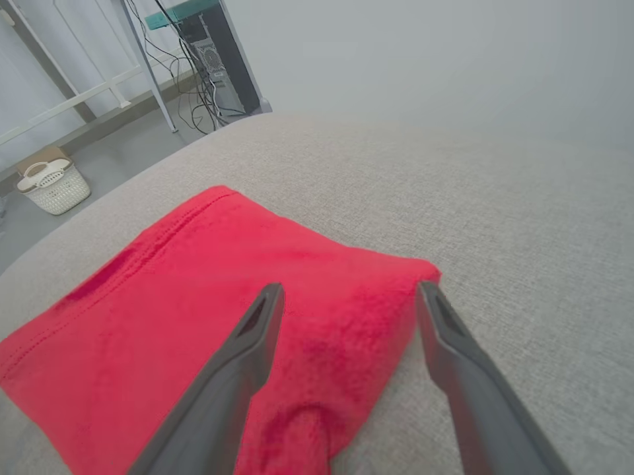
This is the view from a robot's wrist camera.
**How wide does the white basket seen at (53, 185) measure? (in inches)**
roughly 6.9 in

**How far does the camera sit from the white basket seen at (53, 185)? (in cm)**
roughly 109.1 cm

